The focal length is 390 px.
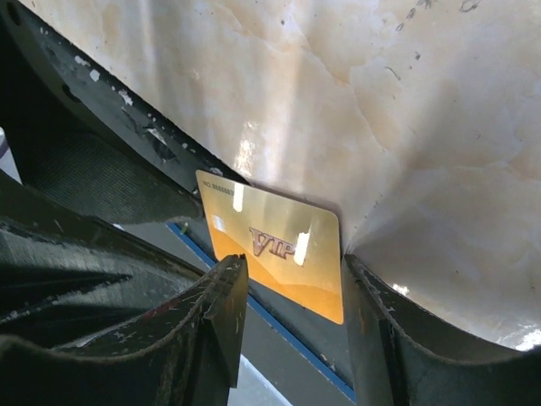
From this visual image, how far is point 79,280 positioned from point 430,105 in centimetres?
12.6

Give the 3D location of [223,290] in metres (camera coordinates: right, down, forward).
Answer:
(-0.012, 0.023, 0.106)

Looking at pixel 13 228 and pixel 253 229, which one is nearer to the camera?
pixel 13 228

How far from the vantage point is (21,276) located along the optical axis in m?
0.134

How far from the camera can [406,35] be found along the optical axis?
0.315 feet

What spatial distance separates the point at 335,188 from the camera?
0.137 m

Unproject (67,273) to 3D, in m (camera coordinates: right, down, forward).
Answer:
(-0.068, 0.024, 0.137)

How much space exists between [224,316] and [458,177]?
73mm

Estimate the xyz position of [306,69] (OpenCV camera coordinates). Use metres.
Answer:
(0.012, -0.042, 0.124)

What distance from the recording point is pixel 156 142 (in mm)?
215

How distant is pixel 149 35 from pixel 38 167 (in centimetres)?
7.4

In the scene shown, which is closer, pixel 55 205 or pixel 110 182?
pixel 55 205

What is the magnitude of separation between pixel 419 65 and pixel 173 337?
85mm

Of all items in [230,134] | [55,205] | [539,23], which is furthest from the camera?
[230,134]

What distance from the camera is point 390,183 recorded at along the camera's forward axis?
11.9cm

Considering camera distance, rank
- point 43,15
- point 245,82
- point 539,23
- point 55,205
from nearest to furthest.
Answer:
point 539,23 → point 55,205 → point 245,82 → point 43,15

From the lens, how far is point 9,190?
0.113 m

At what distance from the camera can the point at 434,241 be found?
11.6 cm

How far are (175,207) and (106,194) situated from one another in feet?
0.101

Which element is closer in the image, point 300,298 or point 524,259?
point 524,259

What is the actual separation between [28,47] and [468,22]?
0.150m

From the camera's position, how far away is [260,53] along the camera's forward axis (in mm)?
135

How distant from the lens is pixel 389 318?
0.274 ft
